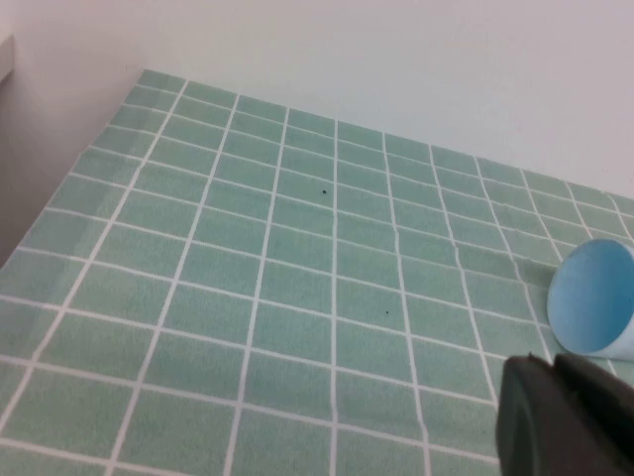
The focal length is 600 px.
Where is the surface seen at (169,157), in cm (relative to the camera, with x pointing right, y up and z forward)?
(-11.3, 7.1, 47.6)

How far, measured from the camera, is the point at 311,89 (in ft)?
1.90

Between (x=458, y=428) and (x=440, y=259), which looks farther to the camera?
(x=440, y=259)

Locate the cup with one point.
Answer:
[593,300]

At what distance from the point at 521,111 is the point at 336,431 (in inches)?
15.67

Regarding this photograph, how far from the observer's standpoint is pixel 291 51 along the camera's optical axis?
1.822ft

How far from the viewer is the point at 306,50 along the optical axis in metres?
0.55

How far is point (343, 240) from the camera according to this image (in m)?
0.45

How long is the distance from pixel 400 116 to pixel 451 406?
32.5 centimetres

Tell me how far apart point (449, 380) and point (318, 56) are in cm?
32.8

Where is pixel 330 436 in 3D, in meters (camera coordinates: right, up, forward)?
(0.009, -0.101, 0.318)

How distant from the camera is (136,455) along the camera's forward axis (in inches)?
10.98

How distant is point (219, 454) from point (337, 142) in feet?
1.15

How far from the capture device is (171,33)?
54.7 cm

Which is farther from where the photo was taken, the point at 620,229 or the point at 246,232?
the point at 620,229

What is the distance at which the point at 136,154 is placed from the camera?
0.47m

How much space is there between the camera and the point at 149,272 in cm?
37.1
